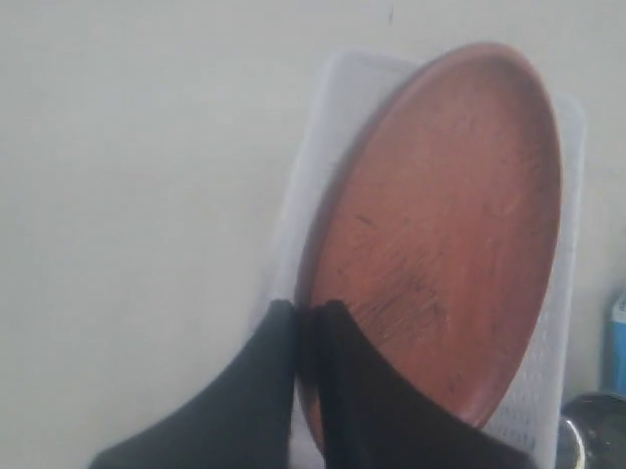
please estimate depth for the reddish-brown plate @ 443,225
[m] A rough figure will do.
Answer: 0.17 meters.
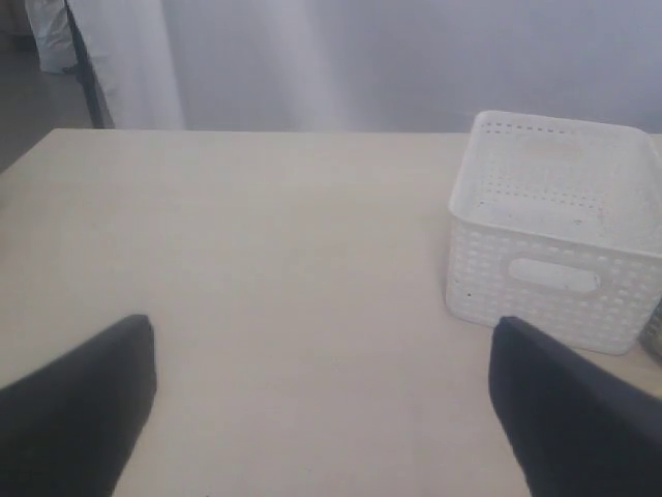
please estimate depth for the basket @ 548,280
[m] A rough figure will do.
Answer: 0.37 meters.
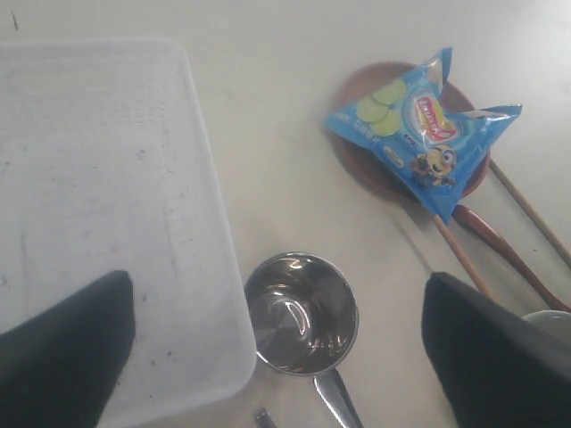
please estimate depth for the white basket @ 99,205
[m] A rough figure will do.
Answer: 0.30 meters.
